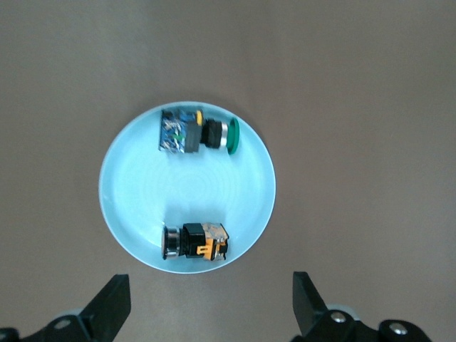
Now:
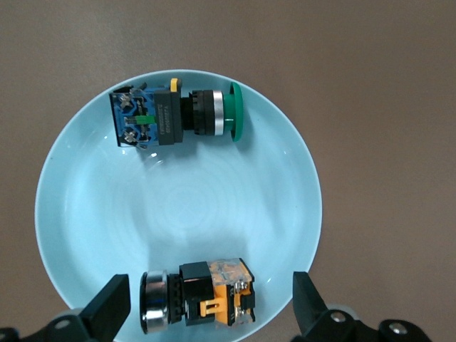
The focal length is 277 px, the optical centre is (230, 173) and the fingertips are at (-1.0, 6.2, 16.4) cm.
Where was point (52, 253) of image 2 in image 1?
[107, 207]
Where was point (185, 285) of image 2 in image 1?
[190, 236]
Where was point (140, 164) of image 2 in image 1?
[166, 158]
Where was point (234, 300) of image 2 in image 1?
[216, 247]
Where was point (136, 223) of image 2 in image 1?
[159, 194]
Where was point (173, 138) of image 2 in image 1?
[193, 149]
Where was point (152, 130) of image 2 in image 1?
[181, 143]
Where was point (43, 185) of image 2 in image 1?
[105, 166]
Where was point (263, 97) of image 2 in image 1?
[252, 130]
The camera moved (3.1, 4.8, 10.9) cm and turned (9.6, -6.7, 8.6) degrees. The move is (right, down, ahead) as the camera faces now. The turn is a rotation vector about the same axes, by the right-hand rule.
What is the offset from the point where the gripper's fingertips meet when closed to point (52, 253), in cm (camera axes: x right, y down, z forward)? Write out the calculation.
Match in image 1: (107, 207)
Lens distortion: small
Corrected for the turn = (107, 207) rotated by (-9.6, 6.7, -8.6) degrees = (150, 269)
Shift in x = 150 - 52 = 98 px
Pixels from centre = 150 - 230 = -80 px
Depth = (focal length * move right - pixels from centre * move ahead) / shift = (277 * 3.1 - (-80) * 10.9) / 98 = (858.7 - (-872)) / 98 = 1730.7 / 98 = 17.7 cm
Right of the camera = (x - centre x) * depth / focal length = (52 - 230) * 17.7 / 277 = -11.4 cm
Down from the camera = (y - centre y) * depth / focal length = (253 - 173) * 17.7 / 277 = 5.1 cm
Offset = (right, down, depth) - fingertips = (-11.4, 5.1, 17.7) - (-1.0, 6.2, 16.4) = (-10.4, -1.1, 1.3) cm
If I closed now, would that point be between the fingertips? no
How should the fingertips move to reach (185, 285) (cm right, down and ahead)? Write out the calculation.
Match in image 1: (190, 236)
Lens distortion: small
Corrected for the turn = (190, 236) rotated by (-9.6, 6.7, -8.6) degrees = (235, 290)
Shift in x = 235 - 185 = 50 px
Pixels from centre = 235 - 230 = 5 px
Depth = (focal length * move right - pixels from centre * move ahead) / shift = (277 * 3.1 - 5 * 10.9) / 50 = (858.7 - 54.5) / 50 = 804.2 / 50 = 16.1 cm
Right of the camera = (x - centre x) * depth / focal length = (185 - 230) * 16.1 / 277 = -2.6 cm
Down from the camera = (y - centre y) * depth / focal length = (285 - 173) * 16.1 / 277 = 6.5 cm
Offset = (right, down, depth) - fingertips = (-2.6, 6.5, 16.1) - (-1.0, 6.2, 16.4) = (-1.6, 0.3, -0.3) cm
If I closed now, would that point be between the fingertips? yes
